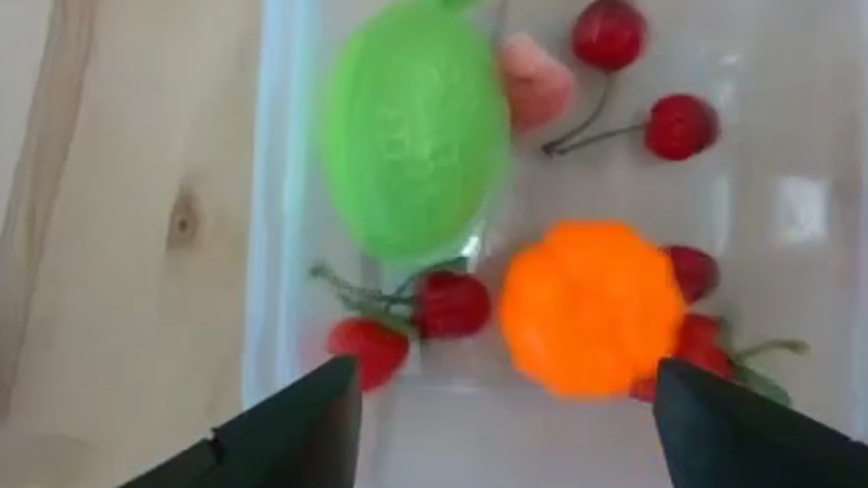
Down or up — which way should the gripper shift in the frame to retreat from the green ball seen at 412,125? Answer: down
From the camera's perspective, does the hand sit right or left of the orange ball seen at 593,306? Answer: left
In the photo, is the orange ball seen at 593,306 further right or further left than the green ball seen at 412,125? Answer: right
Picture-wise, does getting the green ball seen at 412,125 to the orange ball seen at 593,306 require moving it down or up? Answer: down
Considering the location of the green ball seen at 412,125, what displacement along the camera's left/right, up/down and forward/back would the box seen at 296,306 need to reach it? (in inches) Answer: right by 1.0 inches / up by 1.7 inches / forward by 0.5 inches
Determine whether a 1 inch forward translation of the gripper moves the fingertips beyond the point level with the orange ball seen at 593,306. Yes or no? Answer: no
